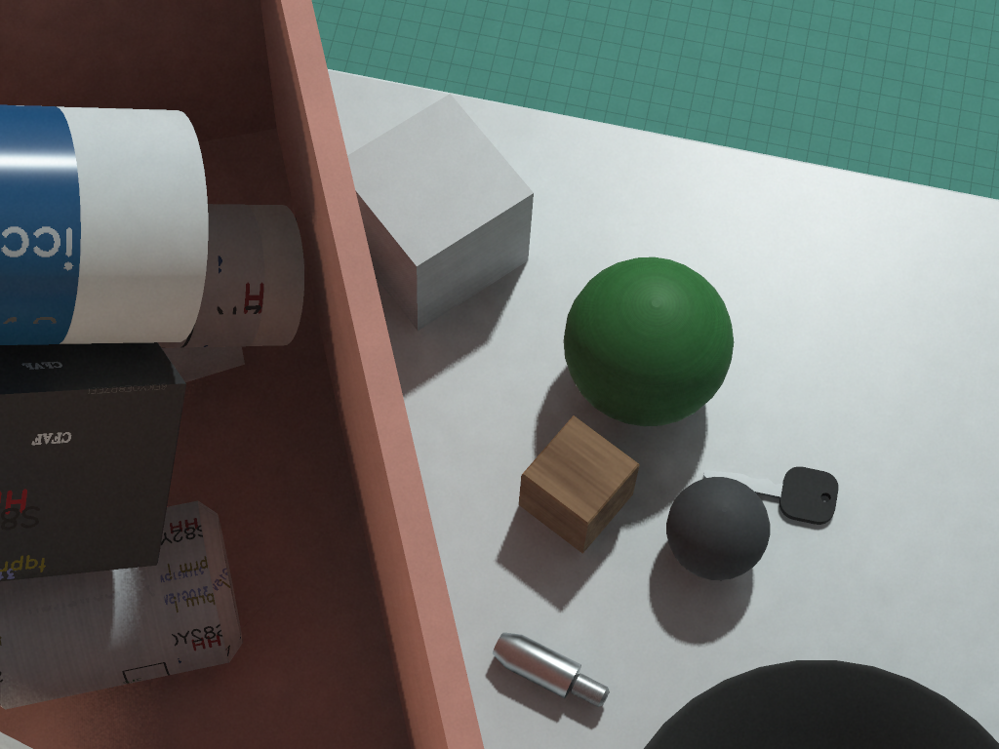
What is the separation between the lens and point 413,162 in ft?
2.78

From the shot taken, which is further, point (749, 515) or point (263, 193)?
point (263, 193)

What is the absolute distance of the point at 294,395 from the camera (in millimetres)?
862

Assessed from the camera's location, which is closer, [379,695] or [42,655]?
[42,655]

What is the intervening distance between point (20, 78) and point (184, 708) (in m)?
0.25

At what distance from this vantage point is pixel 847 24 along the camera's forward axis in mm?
1753

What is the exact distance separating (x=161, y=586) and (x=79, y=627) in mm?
32

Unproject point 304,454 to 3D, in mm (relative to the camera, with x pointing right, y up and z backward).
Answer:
(-77, -32, -851)

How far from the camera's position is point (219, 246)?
766mm

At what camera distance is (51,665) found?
30.00 inches

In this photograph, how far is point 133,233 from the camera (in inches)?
25.93

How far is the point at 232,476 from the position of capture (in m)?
0.85

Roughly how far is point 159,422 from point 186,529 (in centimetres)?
8.3

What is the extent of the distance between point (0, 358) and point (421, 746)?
189mm

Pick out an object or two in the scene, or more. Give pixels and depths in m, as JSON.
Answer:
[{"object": "ball", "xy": [718, 528], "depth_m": 0.804}, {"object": "key", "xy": [795, 492], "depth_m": 0.849}]

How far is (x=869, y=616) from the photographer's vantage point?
83.2 centimetres

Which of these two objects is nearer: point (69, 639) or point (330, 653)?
point (69, 639)

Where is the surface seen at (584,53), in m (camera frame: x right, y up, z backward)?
(0.069, 0.261, -1.735)
